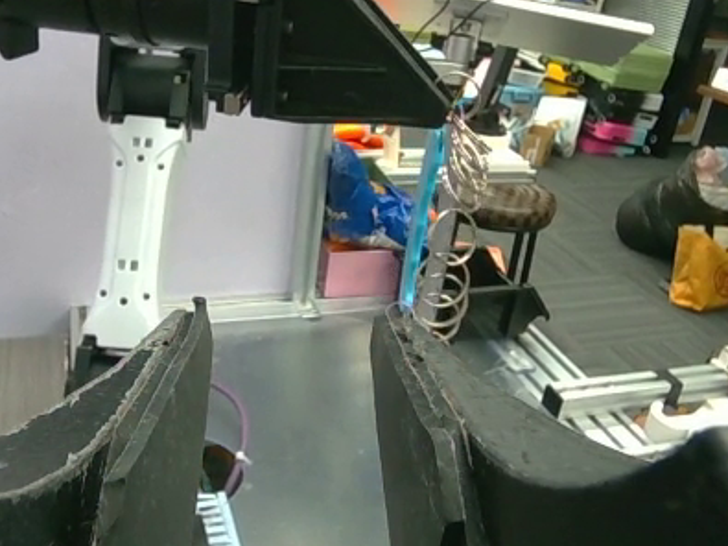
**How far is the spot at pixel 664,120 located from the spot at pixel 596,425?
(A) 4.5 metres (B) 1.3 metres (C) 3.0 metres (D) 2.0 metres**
(A) 4.5 metres

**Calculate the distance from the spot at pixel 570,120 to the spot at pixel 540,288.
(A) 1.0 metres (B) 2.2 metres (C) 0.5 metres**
(B) 2.2 metres

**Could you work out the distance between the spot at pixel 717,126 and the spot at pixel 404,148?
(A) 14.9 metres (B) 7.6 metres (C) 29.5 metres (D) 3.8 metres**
(D) 3.8 metres

